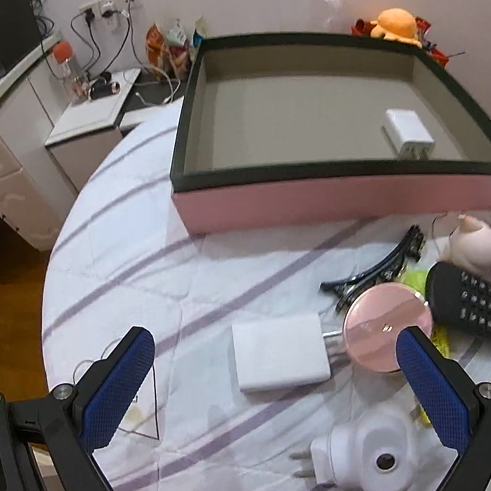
required jaw opening for the white charger block at <278, 352>	49 mm
